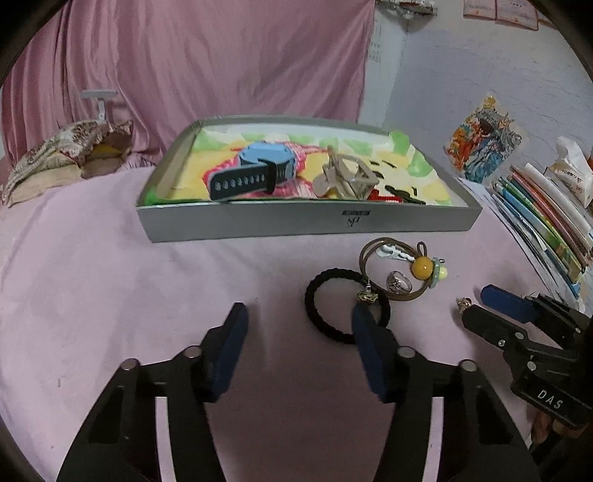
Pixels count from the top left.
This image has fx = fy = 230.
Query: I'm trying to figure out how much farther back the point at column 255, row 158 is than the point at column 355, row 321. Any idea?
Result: about 91 millimeters
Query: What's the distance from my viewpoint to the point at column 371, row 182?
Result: about 194 millimeters
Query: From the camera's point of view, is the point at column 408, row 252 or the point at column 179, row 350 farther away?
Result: the point at column 408, row 252
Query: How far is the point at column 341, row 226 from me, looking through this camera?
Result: about 180 millimeters
